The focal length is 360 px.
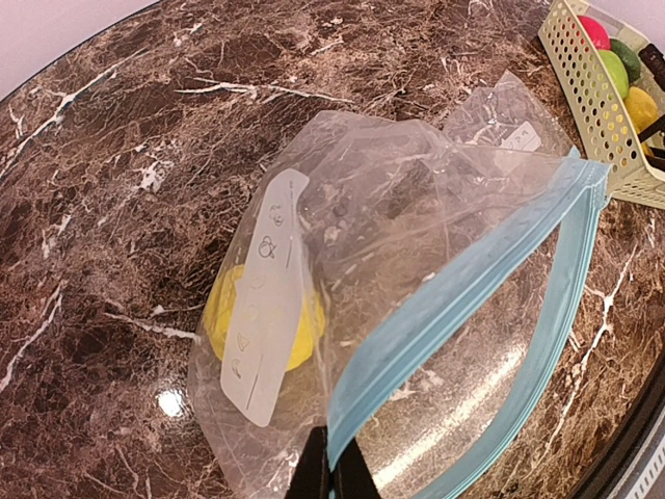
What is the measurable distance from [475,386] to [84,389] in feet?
1.006

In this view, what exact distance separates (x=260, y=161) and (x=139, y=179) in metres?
0.105

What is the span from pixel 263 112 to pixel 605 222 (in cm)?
37.5

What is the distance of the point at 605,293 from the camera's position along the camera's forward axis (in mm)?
283

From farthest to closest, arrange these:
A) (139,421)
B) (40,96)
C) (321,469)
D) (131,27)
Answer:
(131,27) > (40,96) > (139,421) > (321,469)

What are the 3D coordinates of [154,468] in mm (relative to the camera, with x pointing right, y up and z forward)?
(-126, -161, 210)

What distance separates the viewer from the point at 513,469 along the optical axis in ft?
0.757

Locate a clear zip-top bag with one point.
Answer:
(416,207)

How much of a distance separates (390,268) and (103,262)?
227mm

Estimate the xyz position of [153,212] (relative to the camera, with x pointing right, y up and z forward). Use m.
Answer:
(-0.137, 0.031, 0.265)

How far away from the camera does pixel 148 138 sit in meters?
0.282

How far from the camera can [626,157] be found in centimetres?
26.0

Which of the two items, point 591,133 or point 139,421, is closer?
point 139,421

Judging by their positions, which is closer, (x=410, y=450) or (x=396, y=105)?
(x=410, y=450)

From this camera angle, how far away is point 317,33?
0.335 metres

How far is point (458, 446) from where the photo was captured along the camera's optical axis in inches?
9.25

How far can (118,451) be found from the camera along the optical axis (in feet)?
0.690

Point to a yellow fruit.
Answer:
(303, 336)

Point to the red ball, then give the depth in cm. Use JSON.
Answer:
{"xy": [593, 31], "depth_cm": 31.2}

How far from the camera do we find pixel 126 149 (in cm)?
27.8
